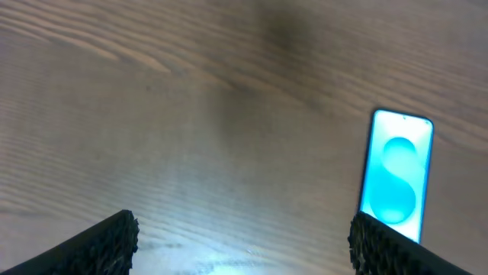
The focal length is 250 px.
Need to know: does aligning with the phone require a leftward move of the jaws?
No.

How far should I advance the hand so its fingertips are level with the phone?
16.5 cm.

